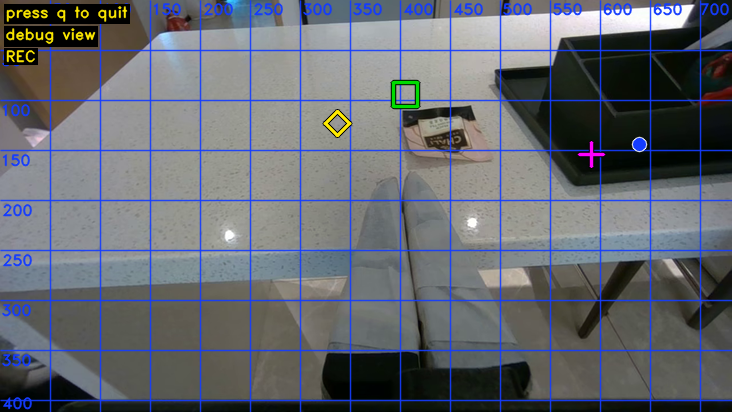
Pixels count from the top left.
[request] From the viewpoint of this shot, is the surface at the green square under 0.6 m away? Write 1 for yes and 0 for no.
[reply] 1
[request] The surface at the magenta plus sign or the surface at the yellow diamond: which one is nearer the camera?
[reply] the surface at the magenta plus sign
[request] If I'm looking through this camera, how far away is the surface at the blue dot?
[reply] about 0.346 m
